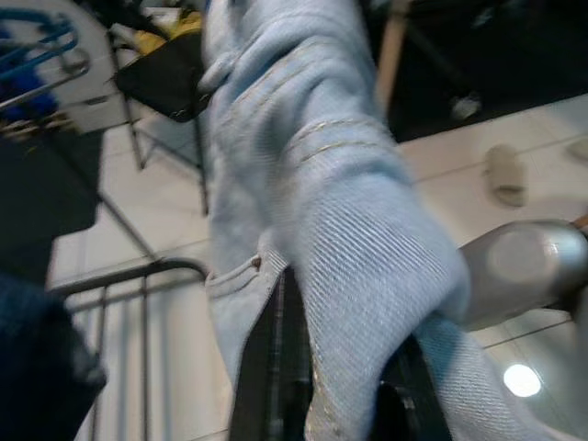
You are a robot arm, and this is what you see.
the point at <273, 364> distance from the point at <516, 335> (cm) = 103
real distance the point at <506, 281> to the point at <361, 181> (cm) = 34
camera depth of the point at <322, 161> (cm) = 8
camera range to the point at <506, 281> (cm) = 35
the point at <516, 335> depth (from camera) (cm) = 90
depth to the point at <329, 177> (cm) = 8
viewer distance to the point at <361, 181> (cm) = 8
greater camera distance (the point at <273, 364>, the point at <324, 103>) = point at <324, 103>
